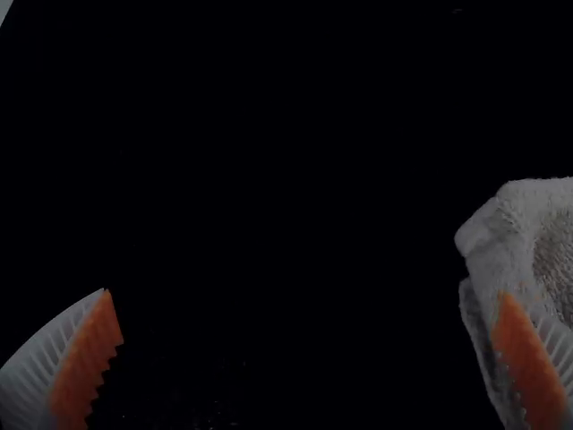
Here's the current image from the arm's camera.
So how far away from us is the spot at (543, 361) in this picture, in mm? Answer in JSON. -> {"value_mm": 76}
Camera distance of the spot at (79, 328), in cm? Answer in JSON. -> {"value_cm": 8.6}
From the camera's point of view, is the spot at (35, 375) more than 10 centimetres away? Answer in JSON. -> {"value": false}
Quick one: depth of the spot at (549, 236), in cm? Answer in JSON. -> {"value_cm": 13.2}
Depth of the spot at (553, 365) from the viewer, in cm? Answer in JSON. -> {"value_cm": 7.5}
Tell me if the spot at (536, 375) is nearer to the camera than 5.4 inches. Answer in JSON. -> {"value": true}
